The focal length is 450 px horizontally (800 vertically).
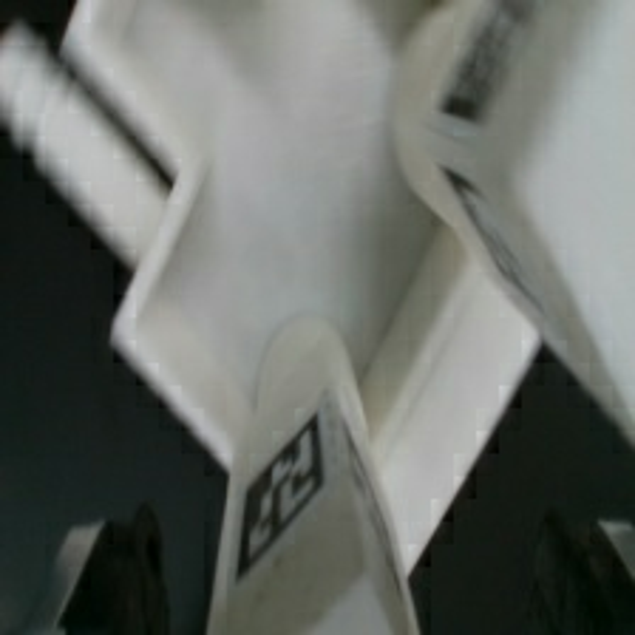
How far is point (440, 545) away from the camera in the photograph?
0.170m

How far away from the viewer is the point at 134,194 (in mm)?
123

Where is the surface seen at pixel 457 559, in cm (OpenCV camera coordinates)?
(5.2, 5.3, 17.2)

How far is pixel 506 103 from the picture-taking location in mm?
72

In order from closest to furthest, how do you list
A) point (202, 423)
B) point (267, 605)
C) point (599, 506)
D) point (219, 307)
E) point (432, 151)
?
point (267, 605) → point (432, 151) → point (202, 423) → point (219, 307) → point (599, 506)

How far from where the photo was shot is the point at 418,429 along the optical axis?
12.9 cm

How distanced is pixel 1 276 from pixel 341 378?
109 millimetres

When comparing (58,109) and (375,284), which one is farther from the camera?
(375,284)

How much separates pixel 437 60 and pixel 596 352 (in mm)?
64

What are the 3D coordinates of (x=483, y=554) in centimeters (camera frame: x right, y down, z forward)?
(6.2, 5.2, 17.2)

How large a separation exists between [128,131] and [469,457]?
111 millimetres

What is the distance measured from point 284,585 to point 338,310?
0.078 meters

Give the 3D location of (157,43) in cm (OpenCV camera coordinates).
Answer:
(-4.8, -4.4, 13.1)

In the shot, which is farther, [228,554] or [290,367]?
[290,367]

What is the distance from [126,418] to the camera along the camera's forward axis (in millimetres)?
152

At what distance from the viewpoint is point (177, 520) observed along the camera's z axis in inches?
6.30

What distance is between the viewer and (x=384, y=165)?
143 mm

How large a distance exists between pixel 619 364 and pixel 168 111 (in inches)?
3.91

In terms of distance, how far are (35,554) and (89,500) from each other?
0.076 feet

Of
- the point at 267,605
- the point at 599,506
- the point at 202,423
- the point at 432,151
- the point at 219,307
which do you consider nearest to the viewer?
the point at 267,605

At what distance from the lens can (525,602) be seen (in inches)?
6.99

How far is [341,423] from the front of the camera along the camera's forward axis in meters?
0.096
